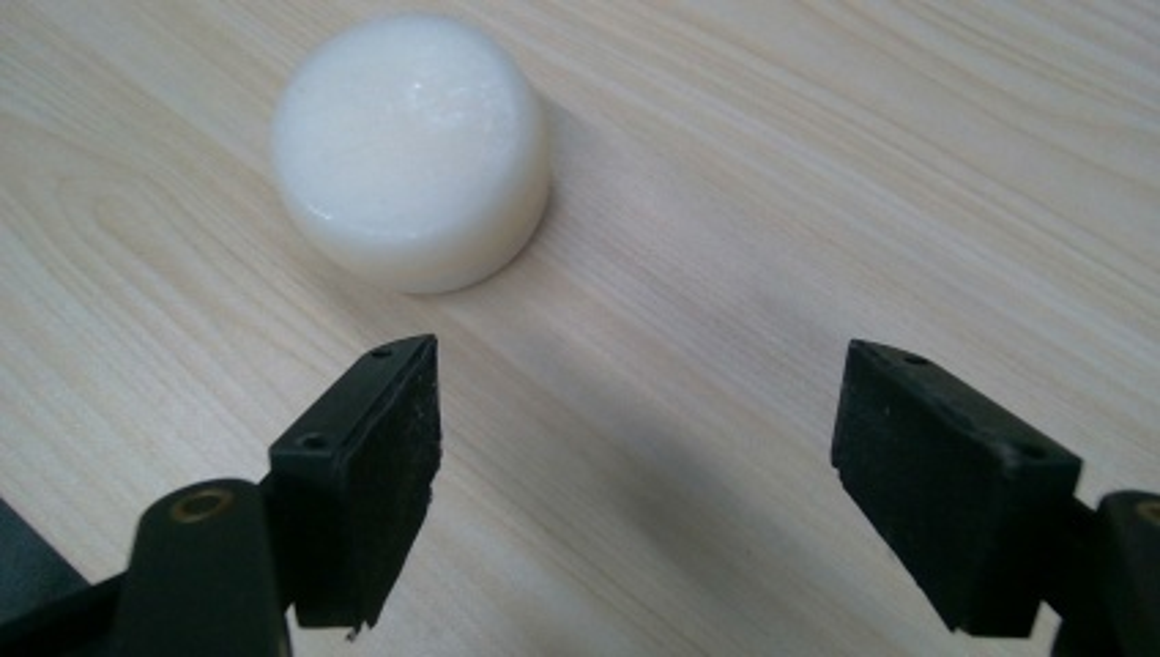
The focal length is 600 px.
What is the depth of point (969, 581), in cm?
6.9
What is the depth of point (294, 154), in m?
0.135
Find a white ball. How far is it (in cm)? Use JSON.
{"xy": [409, 119], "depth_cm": 13.7}
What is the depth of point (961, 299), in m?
0.158
